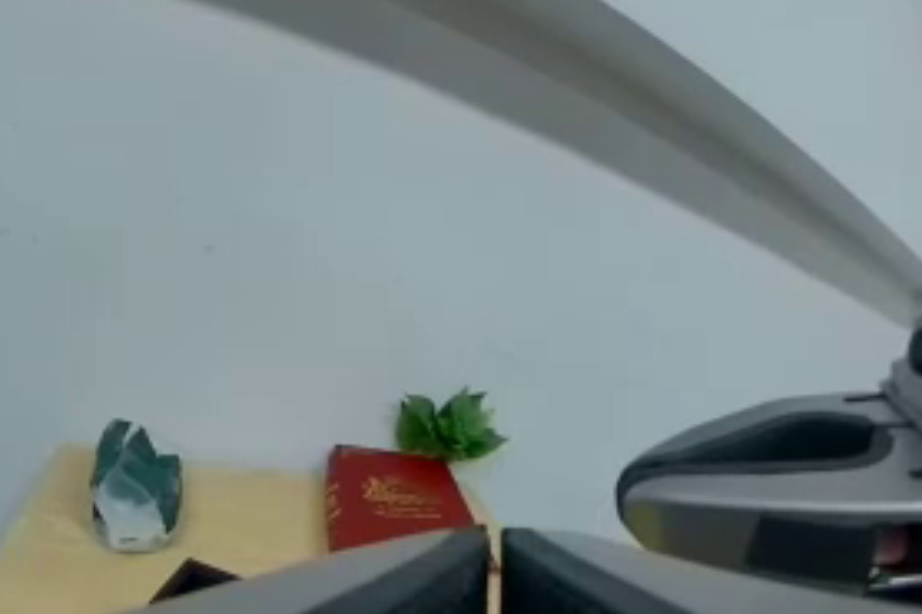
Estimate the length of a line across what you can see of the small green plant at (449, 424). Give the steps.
Real size ≈ 15.0 cm
Opposite edges: (399, 424), (492, 424)
Apparent size = 492 - 399 = 93 px
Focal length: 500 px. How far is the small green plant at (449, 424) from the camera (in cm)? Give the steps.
Depth = focal length × real size / apparent size = 500 × 15.0 / 93 = 80.6 cm
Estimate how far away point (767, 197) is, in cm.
107.6
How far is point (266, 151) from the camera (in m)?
0.614
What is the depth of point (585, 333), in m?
0.888
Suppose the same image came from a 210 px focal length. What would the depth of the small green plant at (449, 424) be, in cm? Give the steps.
Depth = focal length × real size / apparent size = 210 × 15.0 / 93 = 33.9 cm
